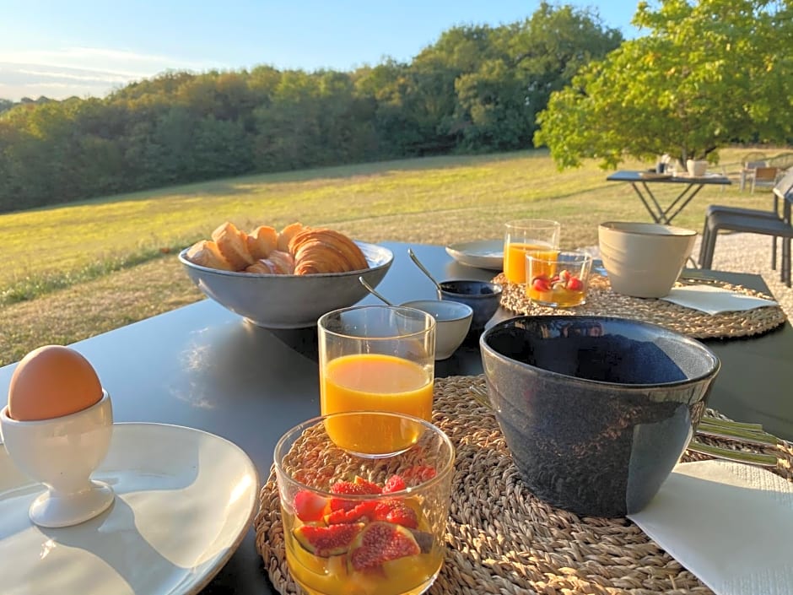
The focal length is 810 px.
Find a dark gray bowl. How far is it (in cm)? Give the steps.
Pixel: (596, 405)
Edge pixels: (486, 376), (693, 430)
Apparent size = √((693 − 486)² + (430 − 376)²) = 214 px
Physical size ≈ 14.2 cm
Distance = focal length × physical size ÷ apparent size = 810 × 14.2 ÷ 214 = 53.7 cm
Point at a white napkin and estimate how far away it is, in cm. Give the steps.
Pixel: (714, 299)
Edge pixels: (660, 298), (776, 304)
Apparent size = √((776 − 660)² + (304 − 298)²) = 116 px
Physical size ≈ 13.6 cm
Distance = focal length × physical size ÷ apparent size = 810 × 13.6 ÷ 116 = 95.0 cm
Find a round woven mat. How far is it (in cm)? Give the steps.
Pixel: (655, 311)
Edge pixels: (503, 295), (784, 321)
Apparent size = √((784 − 503)² + (321 − 295)²) = 282 px
Physical size ≈ 31.8 cm
Distance = focal length × physical size ÷ apparent size = 810 × 31.8 ÷ 282 = 91.3 cm
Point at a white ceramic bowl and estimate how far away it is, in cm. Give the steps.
Pixel: (288, 290)
Edge pixels: (206, 295), (381, 280)
Apparent size = √((381 − 206)² + (295 − 280)²) = 176 px
Physical size ≈ 18.9 cm
Distance = focal length × physical size ÷ apparent size = 810 × 18.9 ÷ 176 = 87.0 cm
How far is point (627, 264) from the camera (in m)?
0.950
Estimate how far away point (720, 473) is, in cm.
57.0
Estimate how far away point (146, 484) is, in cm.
58.7
